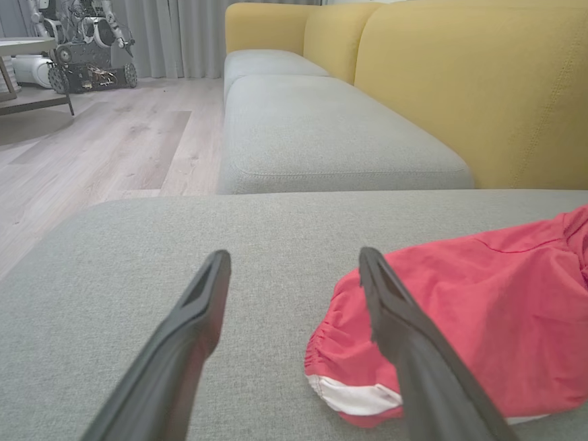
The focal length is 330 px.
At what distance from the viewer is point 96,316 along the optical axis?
0.934ft

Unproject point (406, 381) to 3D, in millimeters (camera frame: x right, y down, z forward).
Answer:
(25, 36, 71)

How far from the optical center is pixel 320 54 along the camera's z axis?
6.942 feet

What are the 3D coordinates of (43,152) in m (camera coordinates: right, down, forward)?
(-1.229, -0.335, 1.585)

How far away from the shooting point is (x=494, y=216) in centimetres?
44.5

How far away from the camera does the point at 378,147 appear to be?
739 millimetres

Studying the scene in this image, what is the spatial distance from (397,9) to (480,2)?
1.568 ft

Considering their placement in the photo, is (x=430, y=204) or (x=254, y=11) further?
(x=254, y=11)

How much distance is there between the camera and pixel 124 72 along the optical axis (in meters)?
2.884

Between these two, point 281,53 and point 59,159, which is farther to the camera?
point 281,53

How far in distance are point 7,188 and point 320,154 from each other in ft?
4.306

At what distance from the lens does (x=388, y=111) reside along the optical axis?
3.473 feet

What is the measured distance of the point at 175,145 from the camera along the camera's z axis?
1715 millimetres

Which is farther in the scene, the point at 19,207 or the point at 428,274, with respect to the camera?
the point at 19,207

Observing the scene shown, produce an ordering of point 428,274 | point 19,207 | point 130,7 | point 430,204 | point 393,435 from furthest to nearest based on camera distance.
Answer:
1. point 130,7
2. point 19,207
3. point 430,204
4. point 428,274
5. point 393,435

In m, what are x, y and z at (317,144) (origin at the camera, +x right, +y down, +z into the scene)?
(0.052, -0.168, 0.732)

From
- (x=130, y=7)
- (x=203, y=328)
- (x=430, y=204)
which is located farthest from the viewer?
(x=130, y=7)

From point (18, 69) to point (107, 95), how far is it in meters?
0.910

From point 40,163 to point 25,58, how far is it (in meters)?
2.030

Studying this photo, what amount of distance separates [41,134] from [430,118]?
6.568 ft

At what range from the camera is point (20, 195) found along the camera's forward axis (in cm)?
121.0

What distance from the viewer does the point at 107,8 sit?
2716mm

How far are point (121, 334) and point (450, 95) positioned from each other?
0.931 metres
